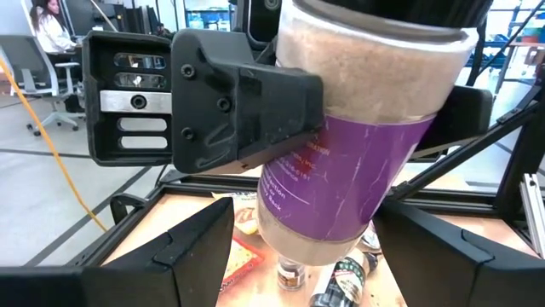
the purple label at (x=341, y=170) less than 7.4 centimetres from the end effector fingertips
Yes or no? yes
